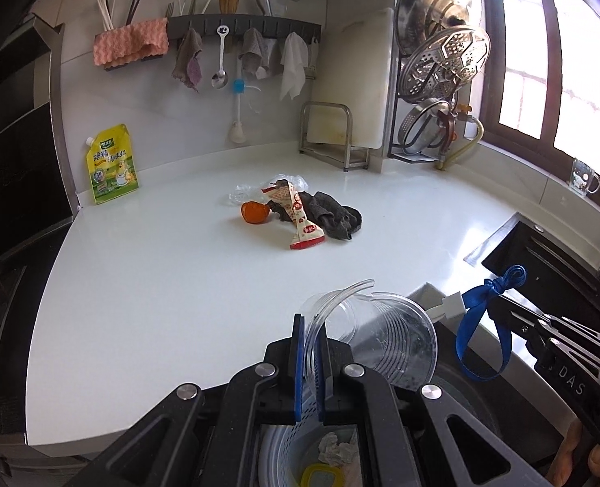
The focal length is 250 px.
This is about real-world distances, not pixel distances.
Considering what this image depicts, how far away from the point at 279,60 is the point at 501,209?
28.14 inches

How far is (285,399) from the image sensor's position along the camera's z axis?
67 millimetres

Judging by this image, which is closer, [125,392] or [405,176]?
[125,392]

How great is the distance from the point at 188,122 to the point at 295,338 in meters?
0.635

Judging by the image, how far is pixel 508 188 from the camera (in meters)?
0.548

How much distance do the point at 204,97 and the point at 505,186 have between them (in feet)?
2.917

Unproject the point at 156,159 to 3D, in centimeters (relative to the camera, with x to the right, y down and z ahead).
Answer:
(-36.9, -22.1, 54.1)

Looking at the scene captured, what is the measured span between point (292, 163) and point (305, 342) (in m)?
0.600

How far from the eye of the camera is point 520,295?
23.8 cm

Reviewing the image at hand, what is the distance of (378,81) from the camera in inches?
17.84

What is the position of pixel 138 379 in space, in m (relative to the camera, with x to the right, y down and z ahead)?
(-0.139, 0.111, 0.154)

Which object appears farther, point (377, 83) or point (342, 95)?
point (342, 95)

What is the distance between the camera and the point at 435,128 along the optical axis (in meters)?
0.549

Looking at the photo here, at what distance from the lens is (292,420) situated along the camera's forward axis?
63 mm

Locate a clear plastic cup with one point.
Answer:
(389, 344)

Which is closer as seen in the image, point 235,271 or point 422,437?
point 422,437

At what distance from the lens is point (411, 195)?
49.7cm

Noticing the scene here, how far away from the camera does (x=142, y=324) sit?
0.665ft
